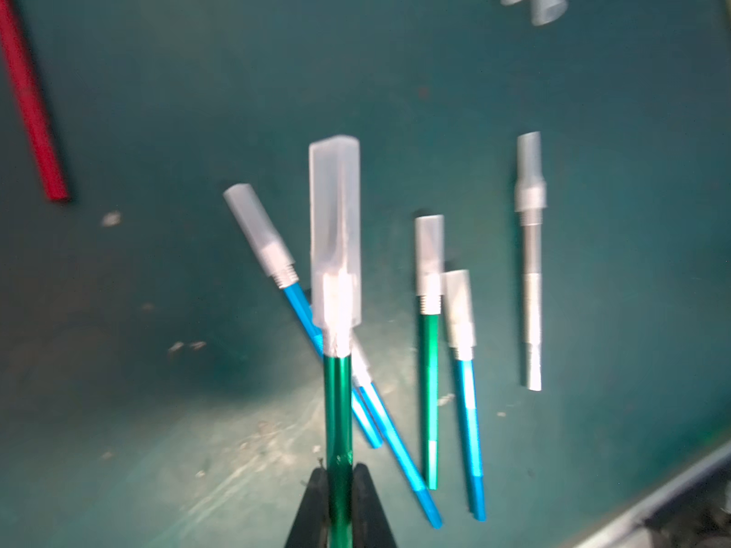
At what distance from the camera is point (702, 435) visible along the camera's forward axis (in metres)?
0.26

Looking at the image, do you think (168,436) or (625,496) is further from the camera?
(625,496)

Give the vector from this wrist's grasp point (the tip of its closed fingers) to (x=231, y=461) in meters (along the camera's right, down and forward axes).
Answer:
(-0.057, 0.029, 0.047)

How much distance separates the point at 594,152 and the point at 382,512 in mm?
238

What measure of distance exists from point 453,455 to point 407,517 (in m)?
0.04

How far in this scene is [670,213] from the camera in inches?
9.42

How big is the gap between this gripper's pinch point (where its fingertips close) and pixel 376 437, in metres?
0.07

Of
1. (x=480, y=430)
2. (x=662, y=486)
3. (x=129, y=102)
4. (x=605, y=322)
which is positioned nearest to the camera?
(x=129, y=102)

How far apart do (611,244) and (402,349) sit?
0.16 meters

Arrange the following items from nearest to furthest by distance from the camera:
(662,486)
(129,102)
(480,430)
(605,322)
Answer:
(129,102)
(480,430)
(605,322)
(662,486)

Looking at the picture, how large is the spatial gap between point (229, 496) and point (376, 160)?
17.4 cm

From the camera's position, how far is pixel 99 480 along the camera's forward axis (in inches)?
4.76

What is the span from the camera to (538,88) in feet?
0.66

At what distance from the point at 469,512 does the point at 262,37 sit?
0.27 metres

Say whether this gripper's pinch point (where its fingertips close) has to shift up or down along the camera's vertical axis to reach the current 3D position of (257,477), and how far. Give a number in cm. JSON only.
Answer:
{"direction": "down", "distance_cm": 3.9}

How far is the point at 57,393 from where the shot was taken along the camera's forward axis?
0.12 metres

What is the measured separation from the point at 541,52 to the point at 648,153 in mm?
104

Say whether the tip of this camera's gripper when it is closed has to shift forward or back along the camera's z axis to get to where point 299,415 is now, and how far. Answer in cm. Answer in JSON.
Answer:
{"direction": "forward", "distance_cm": 5.8}

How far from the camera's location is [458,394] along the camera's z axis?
18.1 centimetres

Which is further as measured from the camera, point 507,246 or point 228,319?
point 507,246

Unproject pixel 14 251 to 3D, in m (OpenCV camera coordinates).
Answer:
(-0.142, -0.009, 0.113)

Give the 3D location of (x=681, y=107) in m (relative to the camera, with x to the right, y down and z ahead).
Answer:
(0.220, -0.109, 0.242)

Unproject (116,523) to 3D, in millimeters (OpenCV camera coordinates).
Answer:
(-112, 105, 123)

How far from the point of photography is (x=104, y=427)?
0.12 metres

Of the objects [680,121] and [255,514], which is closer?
[255,514]

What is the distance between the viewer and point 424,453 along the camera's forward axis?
17.4 cm

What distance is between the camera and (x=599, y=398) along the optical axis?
219 millimetres
